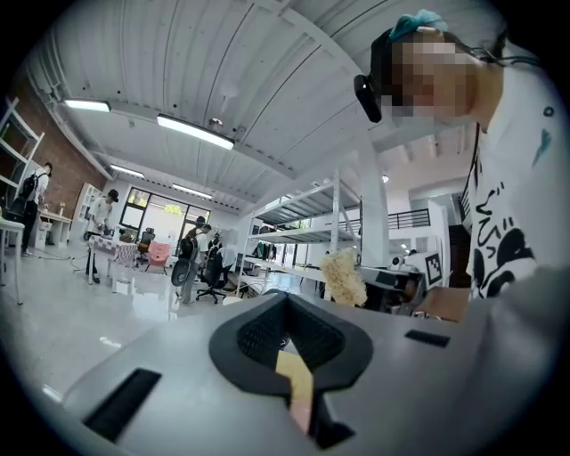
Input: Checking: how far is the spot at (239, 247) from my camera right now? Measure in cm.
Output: roughly 503.5cm
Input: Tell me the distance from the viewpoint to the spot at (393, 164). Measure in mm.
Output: roughly 2137mm
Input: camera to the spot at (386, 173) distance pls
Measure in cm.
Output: roughly 243.5cm
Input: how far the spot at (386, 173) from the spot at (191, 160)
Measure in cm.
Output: roughly 446.3cm
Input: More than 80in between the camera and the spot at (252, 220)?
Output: yes
